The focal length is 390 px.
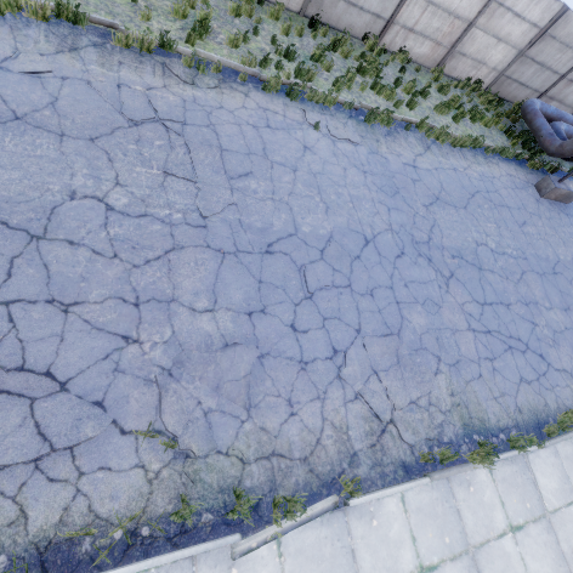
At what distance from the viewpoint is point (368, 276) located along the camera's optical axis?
25.0ft

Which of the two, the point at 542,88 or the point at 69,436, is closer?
the point at 69,436

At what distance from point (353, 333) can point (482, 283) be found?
14.0ft

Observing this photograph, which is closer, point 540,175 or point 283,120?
point 283,120

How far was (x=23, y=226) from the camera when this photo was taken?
5.47 m

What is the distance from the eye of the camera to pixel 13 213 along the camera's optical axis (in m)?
5.50

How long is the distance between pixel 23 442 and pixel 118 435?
0.90 metres

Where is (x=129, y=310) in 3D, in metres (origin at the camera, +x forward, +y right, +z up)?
(5.52, -2.11, -0.30)

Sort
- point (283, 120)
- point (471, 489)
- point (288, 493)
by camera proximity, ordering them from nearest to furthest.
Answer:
point (288, 493) → point (471, 489) → point (283, 120)

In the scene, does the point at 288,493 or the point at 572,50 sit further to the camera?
the point at 572,50

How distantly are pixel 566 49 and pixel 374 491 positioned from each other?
57.2ft

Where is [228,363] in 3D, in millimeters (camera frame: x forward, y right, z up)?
(5610, -778, -1055)

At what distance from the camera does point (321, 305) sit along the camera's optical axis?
6843 millimetres

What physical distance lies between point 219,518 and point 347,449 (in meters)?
1.99

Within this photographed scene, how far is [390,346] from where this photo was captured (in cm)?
700

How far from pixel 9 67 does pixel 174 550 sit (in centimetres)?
749

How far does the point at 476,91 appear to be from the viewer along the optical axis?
1470 cm

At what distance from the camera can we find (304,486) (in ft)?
17.7

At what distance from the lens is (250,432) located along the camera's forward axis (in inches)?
214

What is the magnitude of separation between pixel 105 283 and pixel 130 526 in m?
2.93

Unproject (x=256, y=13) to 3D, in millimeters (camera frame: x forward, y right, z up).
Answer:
(10461, -807, 7648)

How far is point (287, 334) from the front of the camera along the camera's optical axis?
20.7 ft

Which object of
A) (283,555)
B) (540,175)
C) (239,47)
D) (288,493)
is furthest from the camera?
(540,175)
